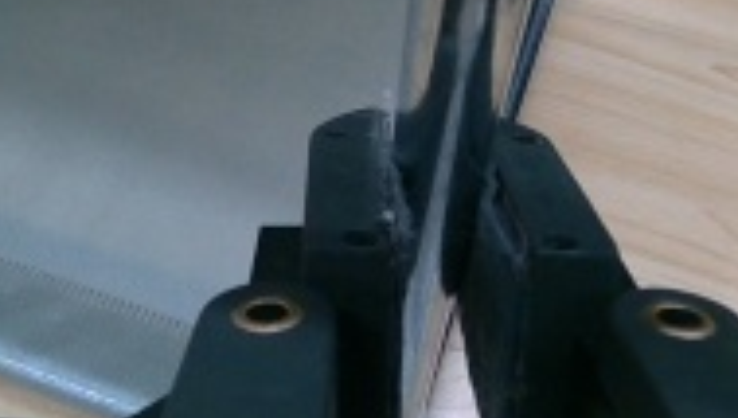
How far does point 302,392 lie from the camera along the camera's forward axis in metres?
0.064

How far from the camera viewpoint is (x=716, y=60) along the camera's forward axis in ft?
0.929

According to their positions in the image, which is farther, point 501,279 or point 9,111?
point 9,111

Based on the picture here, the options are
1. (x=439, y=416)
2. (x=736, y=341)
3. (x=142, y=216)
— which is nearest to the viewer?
(x=736, y=341)

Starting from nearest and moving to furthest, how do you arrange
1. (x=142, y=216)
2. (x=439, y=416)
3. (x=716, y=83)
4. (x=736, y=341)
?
(x=736, y=341) → (x=439, y=416) → (x=142, y=216) → (x=716, y=83)

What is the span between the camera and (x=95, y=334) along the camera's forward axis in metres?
0.214

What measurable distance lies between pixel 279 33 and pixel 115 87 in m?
0.056

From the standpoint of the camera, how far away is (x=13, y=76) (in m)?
0.262

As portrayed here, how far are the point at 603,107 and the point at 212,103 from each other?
123 millimetres

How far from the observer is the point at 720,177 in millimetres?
255

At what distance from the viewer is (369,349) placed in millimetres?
81

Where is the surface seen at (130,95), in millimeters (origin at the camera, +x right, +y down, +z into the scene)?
(-74, -35, 260)

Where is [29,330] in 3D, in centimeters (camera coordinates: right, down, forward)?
(-8.6, 3.0, 21.4)

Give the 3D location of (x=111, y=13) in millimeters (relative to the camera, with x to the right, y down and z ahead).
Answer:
(-87, -66, 280)

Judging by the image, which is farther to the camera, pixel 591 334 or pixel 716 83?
pixel 716 83

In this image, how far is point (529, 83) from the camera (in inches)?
10.71

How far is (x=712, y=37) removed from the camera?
0.290 metres

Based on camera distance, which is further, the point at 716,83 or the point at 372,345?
the point at 716,83

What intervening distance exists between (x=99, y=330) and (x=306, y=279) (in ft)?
0.496

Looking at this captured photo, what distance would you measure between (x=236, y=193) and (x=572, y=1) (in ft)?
0.460

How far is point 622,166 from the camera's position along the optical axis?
0.255 metres

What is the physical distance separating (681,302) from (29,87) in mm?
232
